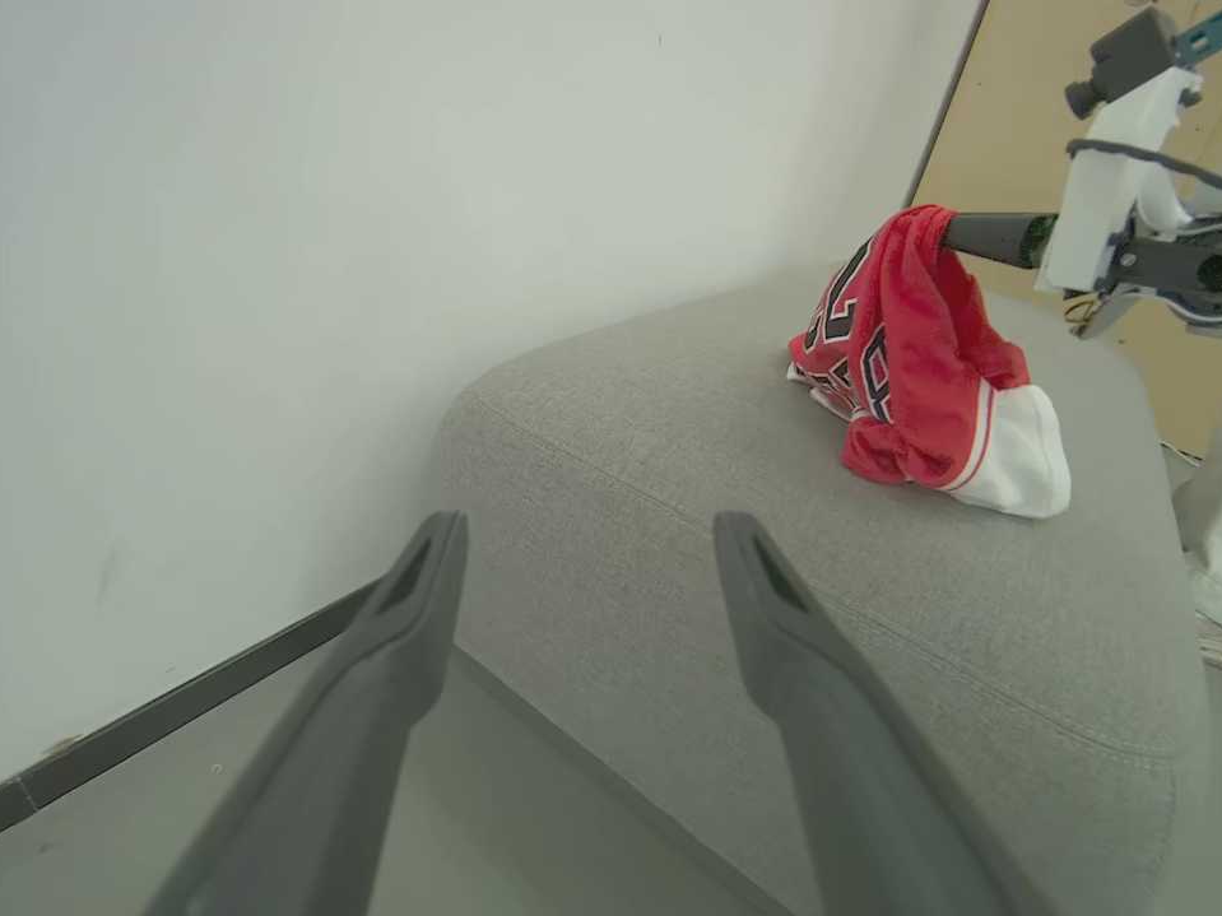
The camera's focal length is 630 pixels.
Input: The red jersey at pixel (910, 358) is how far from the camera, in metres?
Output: Approximately 0.349 m.
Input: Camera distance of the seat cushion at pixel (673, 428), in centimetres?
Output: Maybe 43.0 cm.
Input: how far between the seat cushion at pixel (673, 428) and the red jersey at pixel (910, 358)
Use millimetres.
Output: 153 mm or so.
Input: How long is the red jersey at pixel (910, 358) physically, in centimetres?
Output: Roughly 16.5 cm.
